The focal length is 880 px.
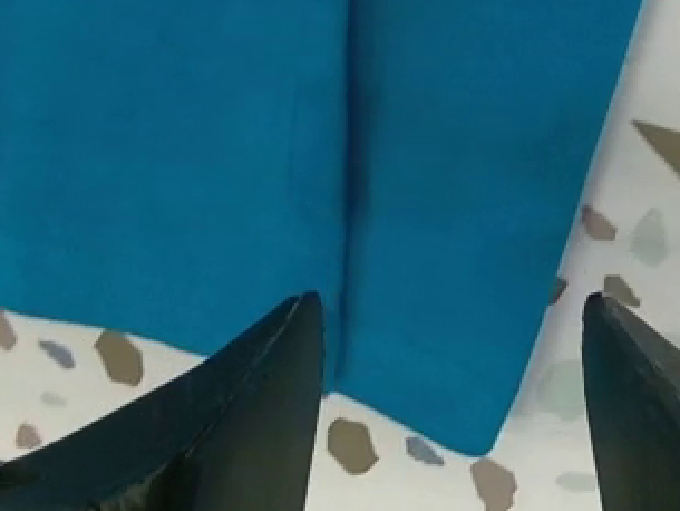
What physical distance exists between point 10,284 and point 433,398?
12.1 cm

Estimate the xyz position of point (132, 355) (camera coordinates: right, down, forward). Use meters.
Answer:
(-0.058, 0.028, 0.259)

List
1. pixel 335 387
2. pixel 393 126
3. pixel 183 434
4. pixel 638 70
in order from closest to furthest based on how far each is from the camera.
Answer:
pixel 183 434, pixel 638 70, pixel 393 126, pixel 335 387

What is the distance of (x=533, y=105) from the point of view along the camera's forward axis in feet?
0.61

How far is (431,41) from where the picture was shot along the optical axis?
0.609 ft

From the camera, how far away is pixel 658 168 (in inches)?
7.21

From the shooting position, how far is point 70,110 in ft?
0.74

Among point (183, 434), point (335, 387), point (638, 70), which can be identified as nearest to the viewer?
point (183, 434)

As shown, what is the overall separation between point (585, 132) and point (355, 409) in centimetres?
10.1

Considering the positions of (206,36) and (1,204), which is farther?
(1,204)

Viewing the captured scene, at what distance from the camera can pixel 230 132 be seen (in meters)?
0.21

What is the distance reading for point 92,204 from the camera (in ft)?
0.77

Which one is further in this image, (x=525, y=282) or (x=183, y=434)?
(x=525, y=282)

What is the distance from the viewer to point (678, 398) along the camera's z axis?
9.4cm

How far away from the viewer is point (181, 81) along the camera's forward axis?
21.2 cm

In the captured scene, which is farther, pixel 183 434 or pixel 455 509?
pixel 455 509

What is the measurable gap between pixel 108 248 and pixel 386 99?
90 mm

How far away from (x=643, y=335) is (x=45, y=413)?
212mm

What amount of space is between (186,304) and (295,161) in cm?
5.4

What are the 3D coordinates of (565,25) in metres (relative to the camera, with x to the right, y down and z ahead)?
(0.046, -0.047, 0.175)

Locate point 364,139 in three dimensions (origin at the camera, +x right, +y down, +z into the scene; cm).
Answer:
(0.6, -2.7, 20.1)

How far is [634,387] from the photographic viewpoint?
0.10 metres

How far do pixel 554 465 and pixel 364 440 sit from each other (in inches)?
2.05
